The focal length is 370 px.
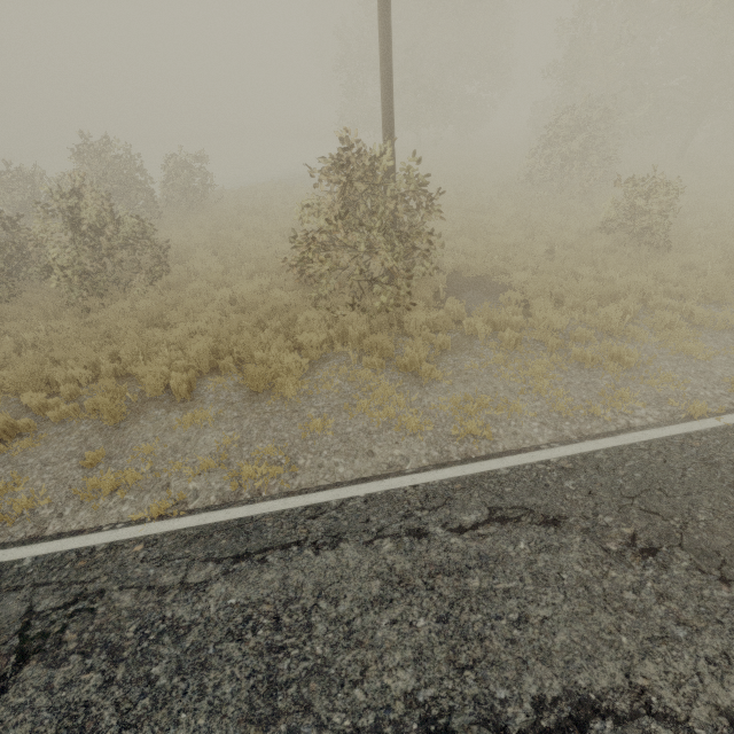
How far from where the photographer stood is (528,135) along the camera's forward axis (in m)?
25.6

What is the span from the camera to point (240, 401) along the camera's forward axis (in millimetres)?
6523

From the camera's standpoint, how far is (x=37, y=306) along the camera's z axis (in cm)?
923

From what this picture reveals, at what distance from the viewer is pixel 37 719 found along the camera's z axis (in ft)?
10.0

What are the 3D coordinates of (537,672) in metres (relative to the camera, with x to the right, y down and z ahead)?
(1.42, 2.55, 3.06)

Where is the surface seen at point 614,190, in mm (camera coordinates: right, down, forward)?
(10096, -7192, 14992)

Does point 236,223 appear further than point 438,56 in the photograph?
No

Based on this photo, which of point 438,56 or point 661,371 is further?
point 438,56

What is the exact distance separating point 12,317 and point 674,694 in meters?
13.8

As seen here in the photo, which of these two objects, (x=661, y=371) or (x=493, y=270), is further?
(x=493, y=270)

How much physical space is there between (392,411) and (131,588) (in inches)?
153

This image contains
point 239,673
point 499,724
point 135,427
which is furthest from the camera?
point 135,427

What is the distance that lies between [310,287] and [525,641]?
8801 mm

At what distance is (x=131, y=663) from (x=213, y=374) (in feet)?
15.7

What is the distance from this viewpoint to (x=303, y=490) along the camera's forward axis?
4.86m

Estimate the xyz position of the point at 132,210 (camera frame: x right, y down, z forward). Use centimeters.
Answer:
(-1111, -742, 1739)

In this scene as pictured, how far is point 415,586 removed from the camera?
12.1ft

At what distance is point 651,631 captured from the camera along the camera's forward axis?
10.6 ft

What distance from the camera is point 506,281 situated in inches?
397

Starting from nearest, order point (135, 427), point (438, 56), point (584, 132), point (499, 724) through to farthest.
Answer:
1. point (499, 724)
2. point (135, 427)
3. point (584, 132)
4. point (438, 56)

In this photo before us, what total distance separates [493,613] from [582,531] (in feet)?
4.58

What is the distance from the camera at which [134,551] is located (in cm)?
425
